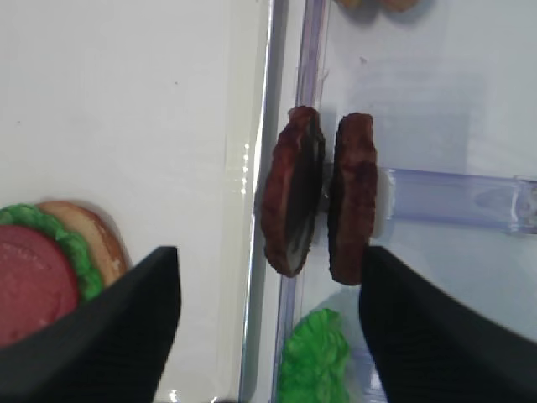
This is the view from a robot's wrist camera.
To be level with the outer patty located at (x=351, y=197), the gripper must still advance 5.9 cm.
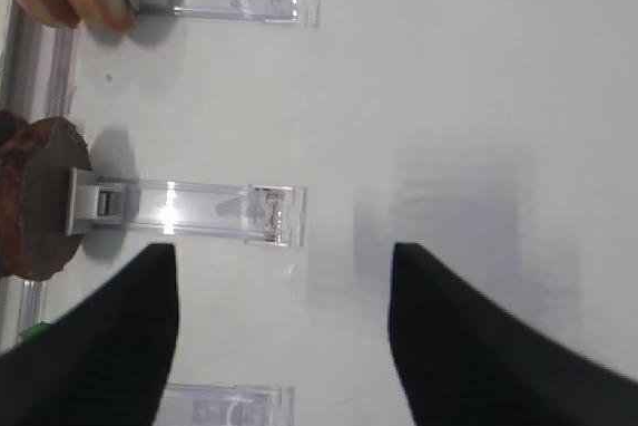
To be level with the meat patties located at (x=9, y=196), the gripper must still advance 13.7 cm.
